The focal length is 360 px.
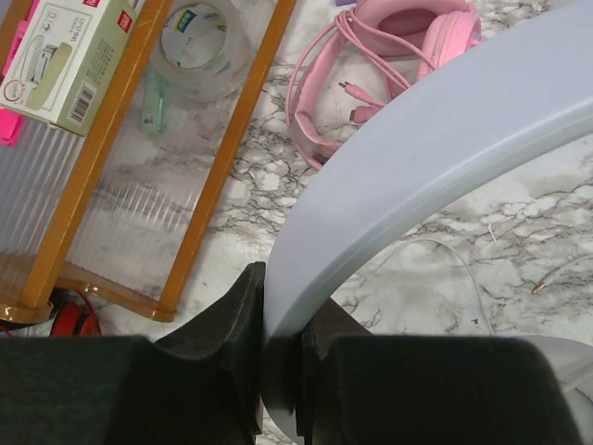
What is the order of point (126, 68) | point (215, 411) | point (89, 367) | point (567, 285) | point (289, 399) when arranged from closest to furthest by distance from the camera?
point (89, 367)
point (215, 411)
point (289, 399)
point (126, 68)
point (567, 285)

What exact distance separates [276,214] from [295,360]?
0.331 m

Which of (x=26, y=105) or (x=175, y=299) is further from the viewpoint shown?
(x=175, y=299)

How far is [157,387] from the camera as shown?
41 millimetres

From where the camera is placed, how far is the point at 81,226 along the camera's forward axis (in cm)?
45.3

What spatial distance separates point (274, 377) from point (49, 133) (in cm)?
30.7

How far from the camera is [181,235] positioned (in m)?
0.431

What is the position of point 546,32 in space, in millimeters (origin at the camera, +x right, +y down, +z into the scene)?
(43, -34, 62)

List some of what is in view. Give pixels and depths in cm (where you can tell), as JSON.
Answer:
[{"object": "cord", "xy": [465, 264]}, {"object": "white headphones", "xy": [417, 158], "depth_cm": 6.2}]

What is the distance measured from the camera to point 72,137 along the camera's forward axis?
0.289m

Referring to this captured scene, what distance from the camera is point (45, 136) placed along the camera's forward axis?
0.297 m

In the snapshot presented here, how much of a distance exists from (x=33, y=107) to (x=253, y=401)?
0.916 ft

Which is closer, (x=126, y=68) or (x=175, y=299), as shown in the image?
(x=126, y=68)

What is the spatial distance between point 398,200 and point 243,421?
58mm

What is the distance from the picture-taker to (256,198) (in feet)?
1.393

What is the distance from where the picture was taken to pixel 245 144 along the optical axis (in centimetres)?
43.7

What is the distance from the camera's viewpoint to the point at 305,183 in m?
0.417

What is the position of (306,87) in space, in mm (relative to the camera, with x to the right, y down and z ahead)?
(7, -149, 386)
